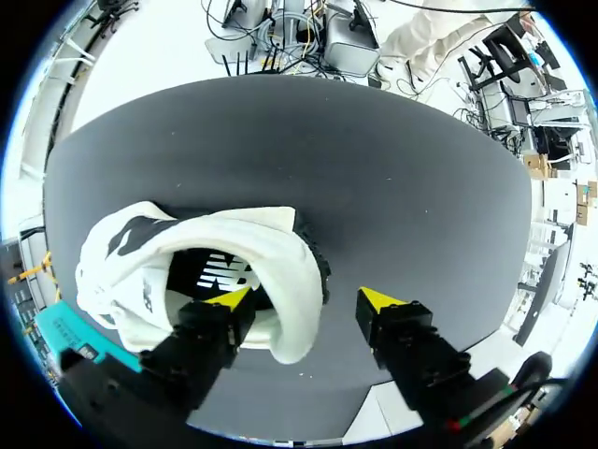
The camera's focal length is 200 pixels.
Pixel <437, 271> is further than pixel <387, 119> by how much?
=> approximately 1.0 in
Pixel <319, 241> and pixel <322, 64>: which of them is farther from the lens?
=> pixel <322, 64>
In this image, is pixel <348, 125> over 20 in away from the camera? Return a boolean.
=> false
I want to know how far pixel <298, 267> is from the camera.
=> approximately 3.9 in
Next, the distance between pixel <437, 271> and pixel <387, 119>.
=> approximately 7.3 in
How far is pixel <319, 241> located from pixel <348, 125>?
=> approximately 4.4 in
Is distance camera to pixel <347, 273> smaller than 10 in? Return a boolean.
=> true
